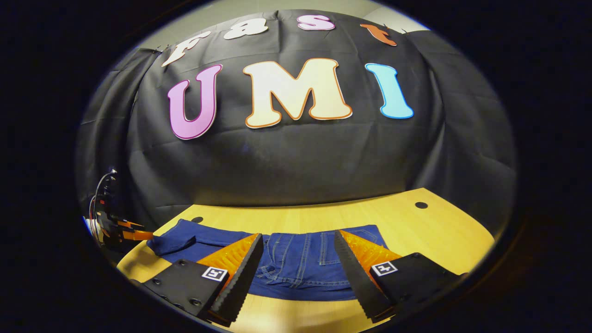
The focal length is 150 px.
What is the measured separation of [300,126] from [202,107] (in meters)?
0.396

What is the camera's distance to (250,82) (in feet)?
1.435

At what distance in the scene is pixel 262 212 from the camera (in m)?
0.514

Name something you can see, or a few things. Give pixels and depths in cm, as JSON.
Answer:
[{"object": "waist", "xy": [370, 234], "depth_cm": 31.2}]

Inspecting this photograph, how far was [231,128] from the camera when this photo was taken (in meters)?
0.468

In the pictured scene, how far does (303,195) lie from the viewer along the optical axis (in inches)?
20.97

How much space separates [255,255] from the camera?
4.28 inches

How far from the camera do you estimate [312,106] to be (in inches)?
17.64

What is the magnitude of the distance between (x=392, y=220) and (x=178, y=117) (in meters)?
0.925

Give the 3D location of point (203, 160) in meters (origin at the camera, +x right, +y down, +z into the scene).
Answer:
(-0.371, -0.045, 0.507)

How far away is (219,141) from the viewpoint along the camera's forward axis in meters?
0.482

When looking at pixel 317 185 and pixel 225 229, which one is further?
pixel 317 185

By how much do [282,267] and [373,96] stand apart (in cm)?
65.5

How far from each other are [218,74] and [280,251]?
72.0cm

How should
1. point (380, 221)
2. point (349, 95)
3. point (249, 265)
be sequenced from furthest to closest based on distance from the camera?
point (349, 95) → point (380, 221) → point (249, 265)

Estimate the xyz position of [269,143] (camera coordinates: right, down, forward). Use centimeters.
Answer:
(-9.0, -10.0, 47.9)

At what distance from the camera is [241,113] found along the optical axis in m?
0.458
